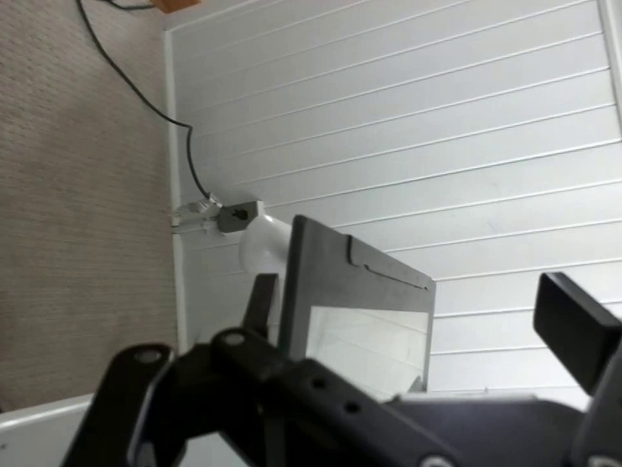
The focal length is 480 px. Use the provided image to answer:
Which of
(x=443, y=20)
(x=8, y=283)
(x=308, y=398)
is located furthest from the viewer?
(x=443, y=20)

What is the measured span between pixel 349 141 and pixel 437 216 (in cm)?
29.1

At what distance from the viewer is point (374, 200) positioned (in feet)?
3.800

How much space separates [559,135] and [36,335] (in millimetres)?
1155

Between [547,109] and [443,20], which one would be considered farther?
[443,20]

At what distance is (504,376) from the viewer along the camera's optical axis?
1025mm

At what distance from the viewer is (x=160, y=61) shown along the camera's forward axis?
1.421m

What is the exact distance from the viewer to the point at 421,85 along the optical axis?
3.758ft

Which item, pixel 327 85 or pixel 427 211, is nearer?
pixel 427 211

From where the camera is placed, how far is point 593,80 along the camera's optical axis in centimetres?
101.8

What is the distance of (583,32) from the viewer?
1035 mm

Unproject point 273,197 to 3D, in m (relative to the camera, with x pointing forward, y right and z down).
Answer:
(1.258, -0.098, -0.095)

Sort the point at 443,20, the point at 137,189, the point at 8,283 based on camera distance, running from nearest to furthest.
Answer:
the point at 8,283, the point at 443,20, the point at 137,189

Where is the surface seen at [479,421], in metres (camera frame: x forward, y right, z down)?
(0.089, 0.032, 0.035)

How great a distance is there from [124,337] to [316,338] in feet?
3.624

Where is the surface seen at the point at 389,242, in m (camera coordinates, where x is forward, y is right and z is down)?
(1.136, 0.189, 0.023)

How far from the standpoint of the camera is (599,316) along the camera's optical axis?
12.5cm

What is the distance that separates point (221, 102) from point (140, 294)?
57.1cm

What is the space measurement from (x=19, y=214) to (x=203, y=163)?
51.5 cm

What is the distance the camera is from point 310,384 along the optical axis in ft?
0.298

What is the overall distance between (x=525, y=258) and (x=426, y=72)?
0.496m

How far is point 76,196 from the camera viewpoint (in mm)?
1069

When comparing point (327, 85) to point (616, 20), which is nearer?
point (616, 20)
